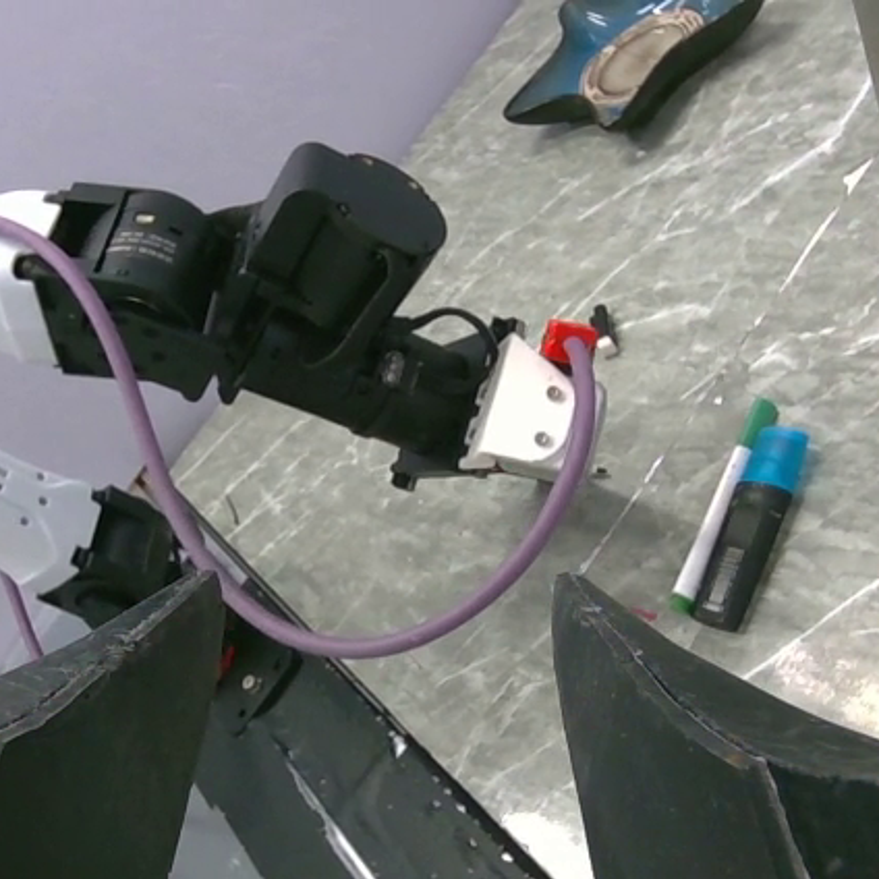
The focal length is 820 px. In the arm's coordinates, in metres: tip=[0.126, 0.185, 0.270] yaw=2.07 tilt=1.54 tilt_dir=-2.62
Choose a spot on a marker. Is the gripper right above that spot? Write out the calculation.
Marker: at (761, 498)
Where the gripper would land: (827, 872)
Offset right in the image: about 0.022 m (as if seen from straight overhead; perspective puts the point's pixel left of the landing spot)
Offset up in the image: about 0.162 m
Image right, in the arm's axes = (cos(yaw), sin(yaw)) = (cos(2.07), sin(2.07)) = (-0.479, 0.878)
Image up, in the arm's axes = (-sin(yaw), cos(yaw)) = (-0.878, -0.479)
Move = offset right * image right + offset up * image up = 0.022 * (-0.479, 0.878) + 0.162 * (-0.878, -0.479) = (-0.153, -0.058) m
Target = tip + move = (0.126, 0.185) + (-0.153, -0.058) = (-0.027, 0.127) m
Distance to move = sqrt((-0.153)^2 + (-0.058)^2) = 0.164 m
Lined up (within 0.02 m)? 0.164 >= 0.02, so no
